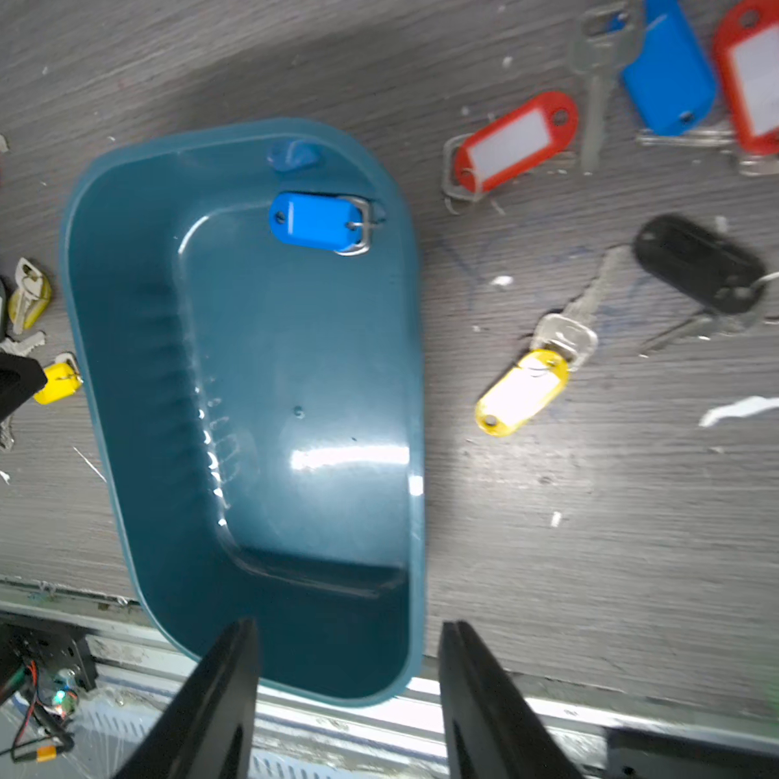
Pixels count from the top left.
please estimate depth for the blue tag located at (315, 219)
Answer in a sentence.
Answer: As far as I can tell, the blue tag located at (315, 219) is 20.4 centimetres from the camera.
How long do you think the blue tag located at (315, 219) is? Answer in a sentence.
Answer: At full length, the blue tag located at (315, 219) measures close to 5.1 centimetres.
